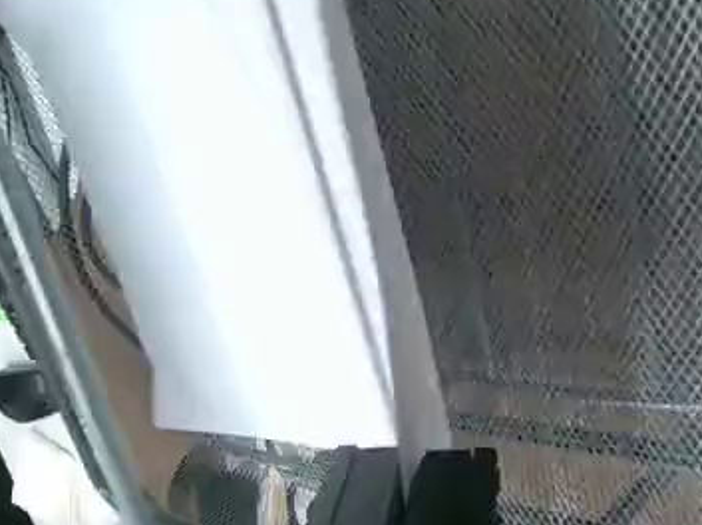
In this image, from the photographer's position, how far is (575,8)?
20.6cm

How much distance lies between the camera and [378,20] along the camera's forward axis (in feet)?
0.805

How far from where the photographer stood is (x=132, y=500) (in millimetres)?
214

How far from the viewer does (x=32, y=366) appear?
2.875ft

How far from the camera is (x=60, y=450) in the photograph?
36.61 inches
